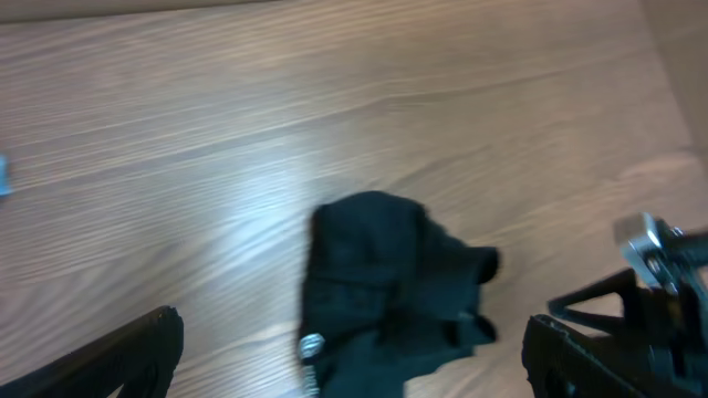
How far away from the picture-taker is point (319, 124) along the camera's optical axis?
1.471 ft

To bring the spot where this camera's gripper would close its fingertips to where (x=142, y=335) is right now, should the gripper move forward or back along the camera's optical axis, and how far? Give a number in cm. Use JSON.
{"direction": "back", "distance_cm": 1.7}

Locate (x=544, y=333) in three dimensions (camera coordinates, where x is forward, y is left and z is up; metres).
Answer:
(0.085, -0.045, -0.032)

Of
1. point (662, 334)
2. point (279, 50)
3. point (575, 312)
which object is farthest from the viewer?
point (279, 50)

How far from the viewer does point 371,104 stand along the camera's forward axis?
479mm

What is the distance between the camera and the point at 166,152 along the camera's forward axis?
0.383 meters

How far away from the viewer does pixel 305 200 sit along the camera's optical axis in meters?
0.428

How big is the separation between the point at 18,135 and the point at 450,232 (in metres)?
0.489

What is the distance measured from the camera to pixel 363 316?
39.2 centimetres

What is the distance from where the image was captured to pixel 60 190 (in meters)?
0.345

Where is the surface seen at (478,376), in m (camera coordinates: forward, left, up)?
(0.474, -0.164, -0.234)

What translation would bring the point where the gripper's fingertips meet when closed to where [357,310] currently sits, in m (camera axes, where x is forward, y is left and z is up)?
(0.297, -0.004, -0.087)

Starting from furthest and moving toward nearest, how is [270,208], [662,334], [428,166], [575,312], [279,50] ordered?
[428,166], [279,50], [270,208], [575,312], [662,334]

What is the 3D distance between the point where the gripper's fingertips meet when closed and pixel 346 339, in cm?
30.9

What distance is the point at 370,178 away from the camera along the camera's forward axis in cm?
46.2

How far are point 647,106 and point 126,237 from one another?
0.891 metres

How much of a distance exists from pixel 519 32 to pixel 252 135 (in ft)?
1.579

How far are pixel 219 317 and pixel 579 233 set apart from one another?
1.793 ft

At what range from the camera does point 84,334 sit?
13.17 inches

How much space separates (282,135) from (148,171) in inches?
5.87

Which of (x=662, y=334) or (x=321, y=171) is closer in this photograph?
(x=662, y=334)

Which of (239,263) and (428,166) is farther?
(428,166)

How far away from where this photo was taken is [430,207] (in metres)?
0.487

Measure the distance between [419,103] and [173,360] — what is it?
0.472 m

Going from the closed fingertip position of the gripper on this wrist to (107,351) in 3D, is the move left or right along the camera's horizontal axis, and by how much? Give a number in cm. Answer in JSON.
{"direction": "left", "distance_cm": 4.6}

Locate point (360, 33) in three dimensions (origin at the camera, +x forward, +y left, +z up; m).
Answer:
(0.489, -0.007, 0.227)
